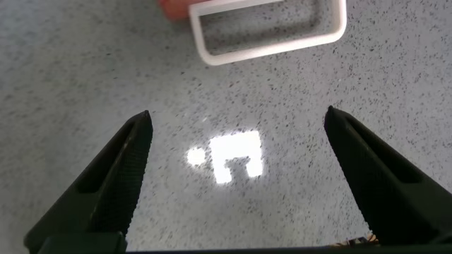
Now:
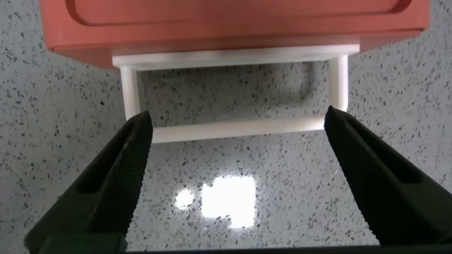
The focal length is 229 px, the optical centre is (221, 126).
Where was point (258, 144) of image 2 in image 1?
[282, 65]
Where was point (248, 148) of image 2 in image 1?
[275, 69]
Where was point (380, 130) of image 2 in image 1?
[371, 44]
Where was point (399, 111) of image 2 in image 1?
[385, 28]
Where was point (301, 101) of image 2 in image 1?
[311, 28]
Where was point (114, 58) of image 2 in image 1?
[191, 5]
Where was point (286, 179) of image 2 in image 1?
[304, 89]
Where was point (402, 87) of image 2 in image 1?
[387, 7]
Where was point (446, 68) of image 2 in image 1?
out of view
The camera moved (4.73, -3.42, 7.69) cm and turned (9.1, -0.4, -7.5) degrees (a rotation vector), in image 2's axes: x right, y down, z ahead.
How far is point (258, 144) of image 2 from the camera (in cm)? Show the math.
Match in image 1: (282, 65)
Lens distortion: small
With the camera's turn undone = (282, 65) rotated by (-9.1, 0.4, 7.5) degrees = (287, 111)
Shift in y = 111 - 144 = -33 px
Pixels from centre = 111 - 126 = -15 px
Depth = (focal length * move down - pixels from centre * move ahead) / shift = (229 * (-3.42) - (-15) * 7.69) / (-33) = (-783.18 - (-115.35)) / (-33) = -667.83 / (-33) = 20.2 cm
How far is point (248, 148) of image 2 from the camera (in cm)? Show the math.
Match in image 1: (275, 69)
Lens distortion: small
With the camera's turn undone = (275, 69) rotated by (-9.1, 0.4, 7.5) degrees = (280, 114)
Shift in y = 114 - 148 = -34 px
Pixels from centre = 114 - 126 = -12 px
Depth = (focal length * move down - pixels from centre * move ahead) / shift = (229 * (-3.42) - (-12) * 7.69) / (-34) = (-783.18 - (-92.28)) / (-34) = -690.9 / (-34) = 20.3 cm
